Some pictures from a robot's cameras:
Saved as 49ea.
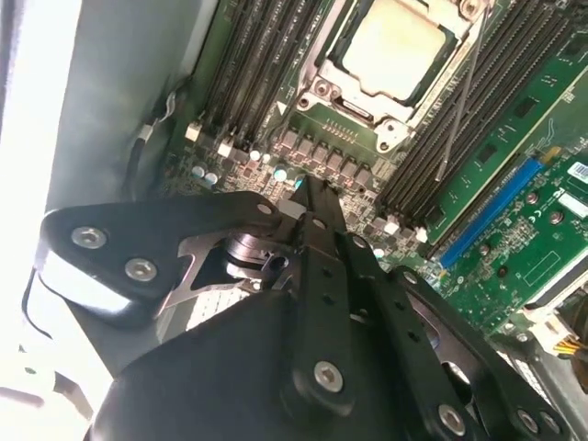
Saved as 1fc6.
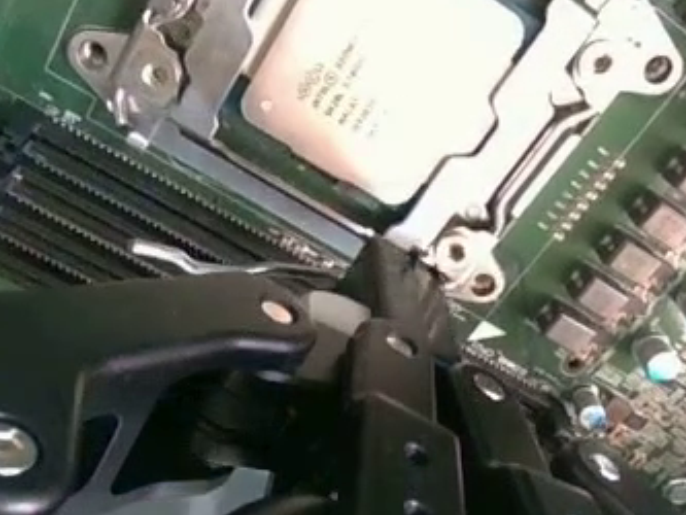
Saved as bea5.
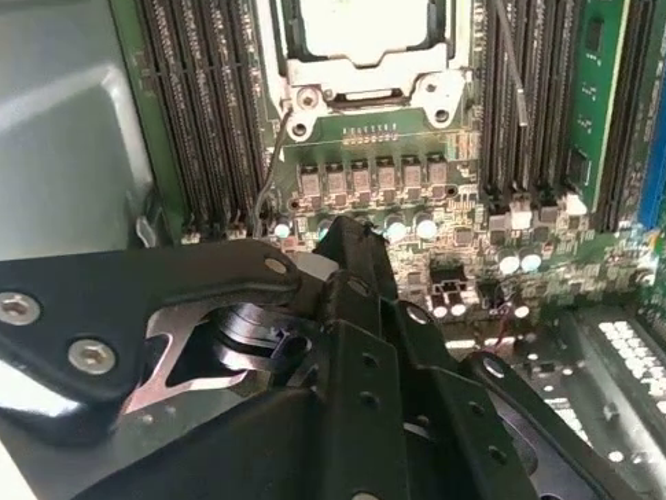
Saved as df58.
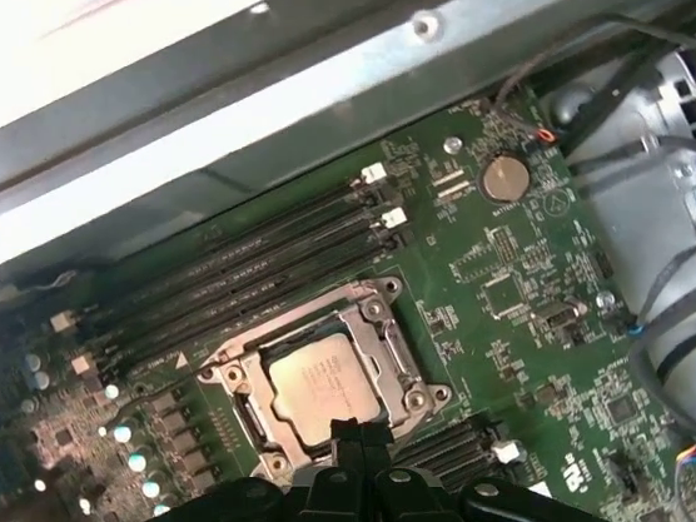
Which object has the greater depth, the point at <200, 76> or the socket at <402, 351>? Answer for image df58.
the socket at <402, 351>

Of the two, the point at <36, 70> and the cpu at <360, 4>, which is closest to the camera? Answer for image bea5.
the point at <36, 70>

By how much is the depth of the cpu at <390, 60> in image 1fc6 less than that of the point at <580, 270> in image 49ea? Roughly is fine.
0.03 m

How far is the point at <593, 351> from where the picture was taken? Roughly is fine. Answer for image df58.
0.24 m

